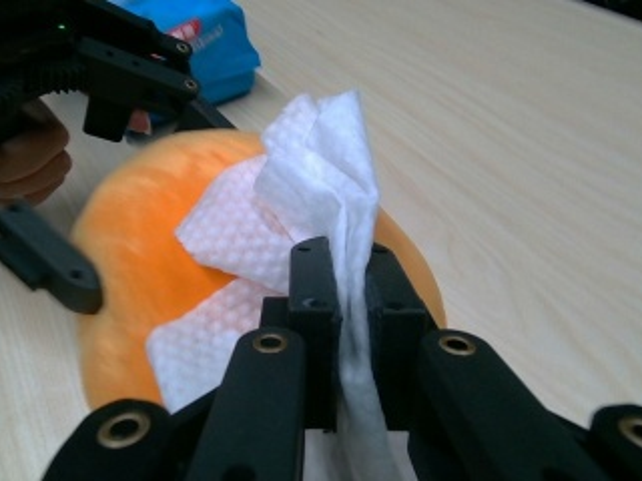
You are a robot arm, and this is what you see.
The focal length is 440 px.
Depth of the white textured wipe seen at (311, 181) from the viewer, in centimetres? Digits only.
11.2

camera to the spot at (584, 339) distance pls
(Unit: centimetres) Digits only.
21.4

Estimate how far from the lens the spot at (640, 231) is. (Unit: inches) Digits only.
10.2

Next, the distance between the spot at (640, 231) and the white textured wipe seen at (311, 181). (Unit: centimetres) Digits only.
23.6

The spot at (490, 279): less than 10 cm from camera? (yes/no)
no

